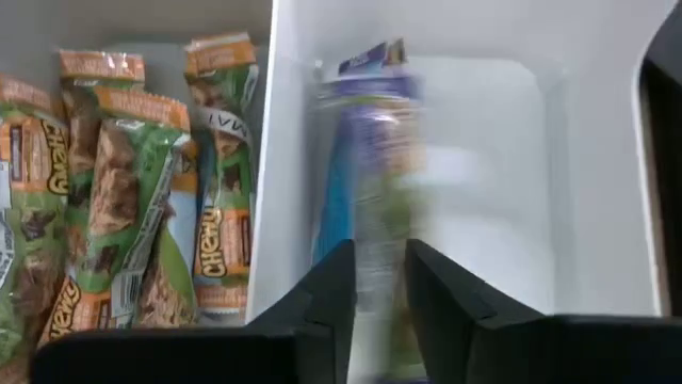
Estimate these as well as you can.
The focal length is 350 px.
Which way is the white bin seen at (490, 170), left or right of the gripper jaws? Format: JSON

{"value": "right"}

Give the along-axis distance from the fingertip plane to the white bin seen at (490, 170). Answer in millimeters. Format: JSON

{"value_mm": 74}

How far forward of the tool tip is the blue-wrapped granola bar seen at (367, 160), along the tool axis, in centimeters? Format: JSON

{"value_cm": 1.3}

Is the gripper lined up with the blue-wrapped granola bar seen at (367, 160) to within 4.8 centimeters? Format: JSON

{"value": true}

